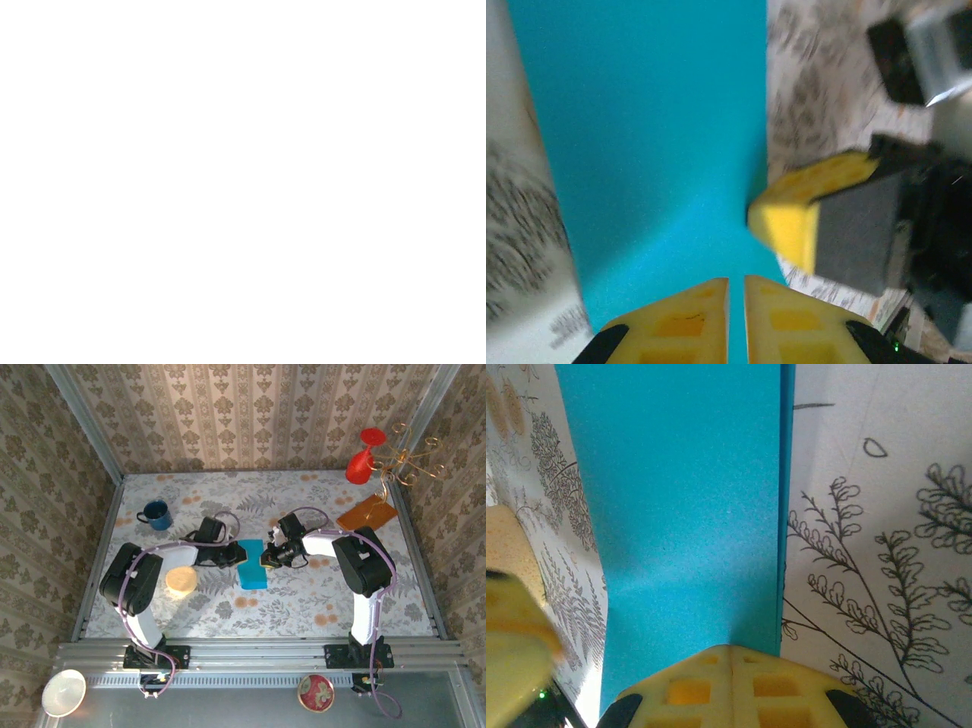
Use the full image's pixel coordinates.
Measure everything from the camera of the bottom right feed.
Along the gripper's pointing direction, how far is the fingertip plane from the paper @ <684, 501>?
It's 0.7 centimetres.

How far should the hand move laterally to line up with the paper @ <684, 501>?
1.4 centimetres to the left or so.

